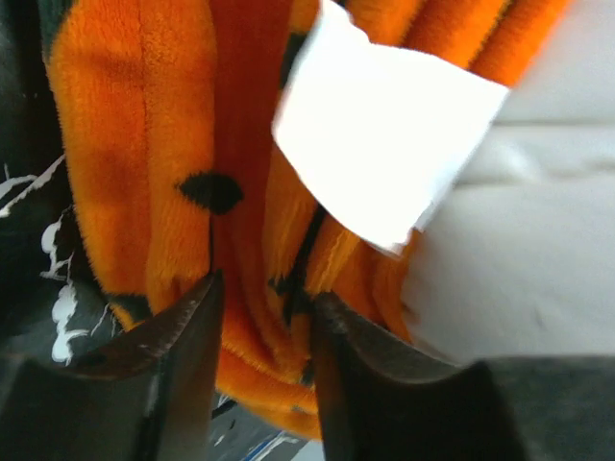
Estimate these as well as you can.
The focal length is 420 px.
How far are the tips of the gripper jaws from the orange plush near (169, 67)? [centimetres]
Answer: About 7.8 centimetres.
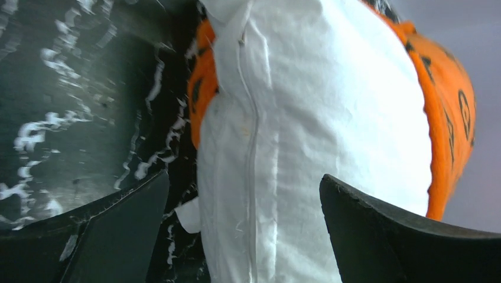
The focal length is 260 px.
How far are the tips of the gripper jaws from the white pillow near (315, 113)? [centimetres]
Answer: About 7.6 centimetres.
